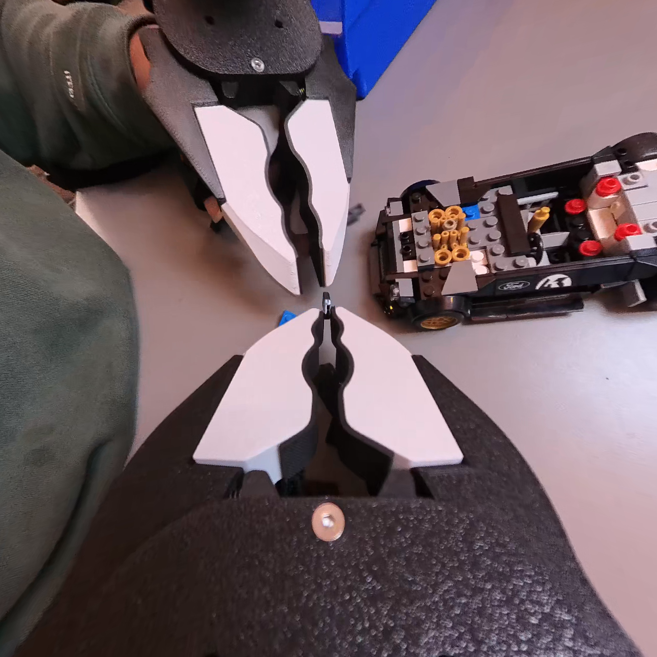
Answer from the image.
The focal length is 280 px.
depth from camera for the table at [498, 409]
a. 10in b. 5in c. 3in
Answer:
b
depth from camera for the surface at [288, 355]
a. 6in b. 4in c. 3in
Answer:
b
depth from camera for the car at [515, 245]
a. 3in b. 2in c. 5in d. 1in
Answer:
c
depth from camera for the surface at [356, 71]
a. 11in b. 8in
Answer:
b
depth from camera for the surface at [92, 556]
a. 2in b. 1in
Answer:
a
depth from camera for the surface at [19, 215]
a. 3in b. 2in c. 7in
Answer:
c
